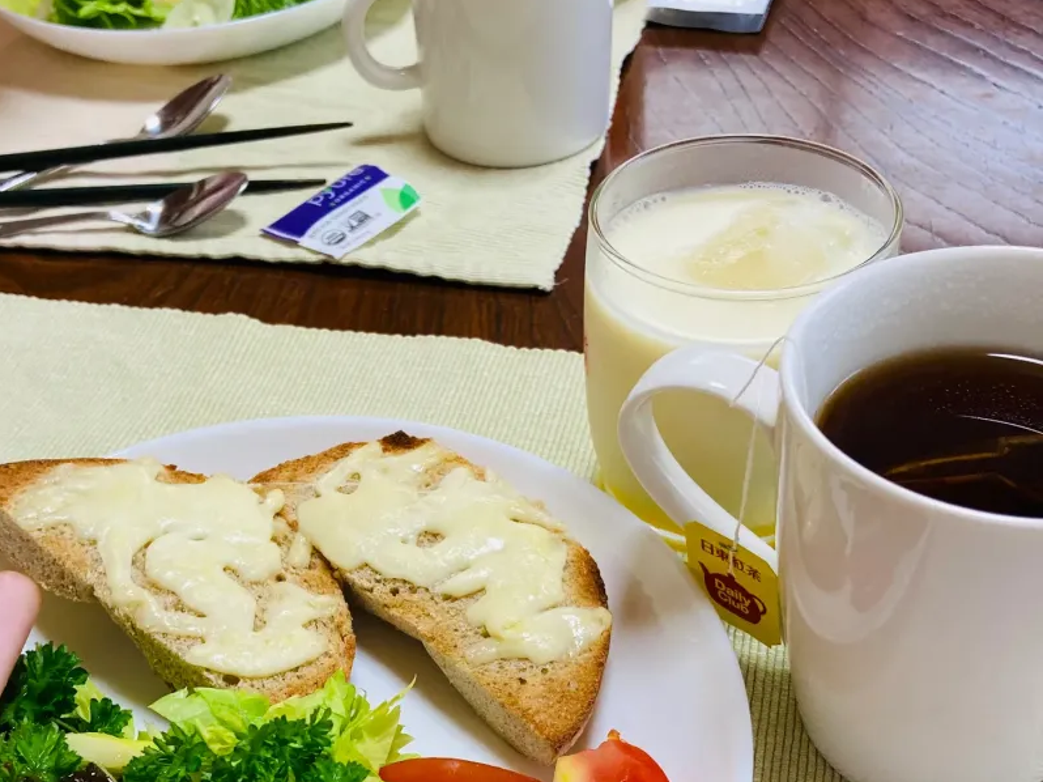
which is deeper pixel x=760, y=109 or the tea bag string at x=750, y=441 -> Farther: pixel x=760, y=109
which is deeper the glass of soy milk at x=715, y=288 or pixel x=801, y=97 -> Farther: pixel x=801, y=97
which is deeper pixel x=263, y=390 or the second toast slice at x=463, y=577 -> Farther: pixel x=263, y=390
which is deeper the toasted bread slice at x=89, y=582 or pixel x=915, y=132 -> Farther: pixel x=915, y=132
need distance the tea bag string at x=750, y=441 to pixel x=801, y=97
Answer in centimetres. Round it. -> About 29 centimetres, straight-line.
